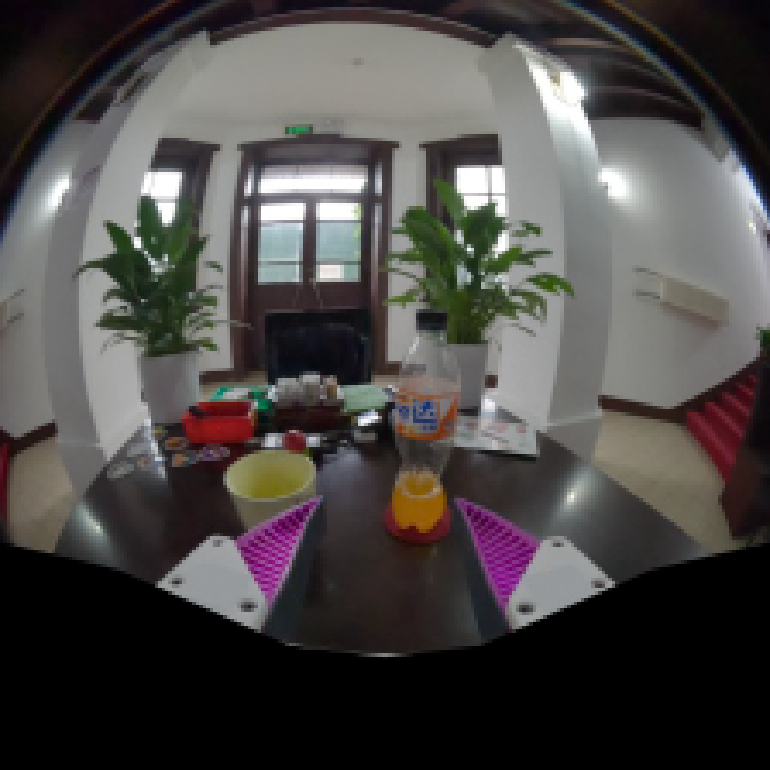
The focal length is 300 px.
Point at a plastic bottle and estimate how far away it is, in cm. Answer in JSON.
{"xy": [427, 379], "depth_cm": 27.0}
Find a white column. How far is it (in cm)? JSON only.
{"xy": [551, 379], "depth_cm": 118.2}
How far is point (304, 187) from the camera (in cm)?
314.2
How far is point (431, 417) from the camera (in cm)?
27.4
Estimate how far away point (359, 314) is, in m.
1.198
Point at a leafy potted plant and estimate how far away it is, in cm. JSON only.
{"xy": [476, 300], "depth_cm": 67.0}
